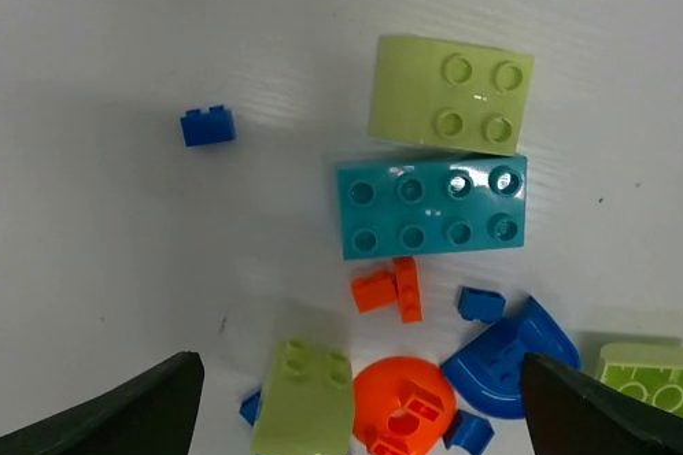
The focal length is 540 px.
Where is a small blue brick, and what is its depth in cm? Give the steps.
Pixel: (207, 125)
Opposite edges: (181, 130), (234, 122)
Size in pixels = √((234 - 181)² + (130 - 122)²) = 54 px
Actual size ≈ 1.7 cm
Depth = focal length · actual size / size in pixels = 540 · 1.7 / 54 = 17.0 cm
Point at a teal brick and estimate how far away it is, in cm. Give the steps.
Pixel: (429, 204)
Opposite edges: (338, 211), (526, 200)
Size in pixels = √((526 - 338)² + (211 - 200)²) = 188 px
Actual size ≈ 6.3 cm
Depth = focal length · actual size / size in pixels = 540 · 6.3 / 188 = 18.1 cm
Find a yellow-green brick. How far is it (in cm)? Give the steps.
Pixel: (451, 93)
Opposite edges: (375, 84), (525, 106)
Size in pixels = √((525 - 375)² + (106 - 84)²) = 152 px
Actual size ≈ 4.9 cm
Depth = focal length · actual size / size in pixels = 540 · 4.9 / 152 = 17.4 cm
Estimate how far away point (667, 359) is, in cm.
21.1
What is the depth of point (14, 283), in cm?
19.8
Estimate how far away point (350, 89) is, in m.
0.183
